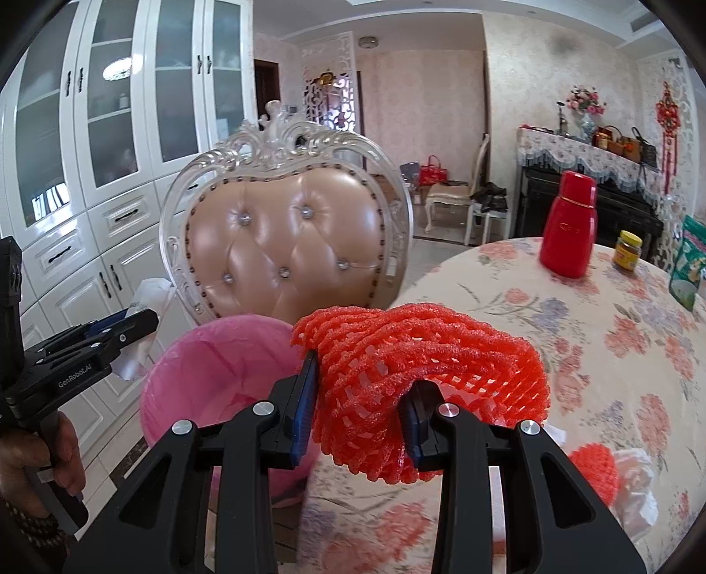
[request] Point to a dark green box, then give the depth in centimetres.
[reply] I don't see a dark green box.
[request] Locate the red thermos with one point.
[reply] (569,230)
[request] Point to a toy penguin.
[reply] This image doesn't seem to have a toy penguin in it.
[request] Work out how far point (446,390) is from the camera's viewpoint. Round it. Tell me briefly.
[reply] Point (446,390) sits 8 cm from the camera.
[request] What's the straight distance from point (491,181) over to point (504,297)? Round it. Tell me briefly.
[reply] The straight-line distance between point (491,181) and point (504,297) is 232 cm.
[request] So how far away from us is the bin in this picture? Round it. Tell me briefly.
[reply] From the lens, the bin is about 37 cm away.
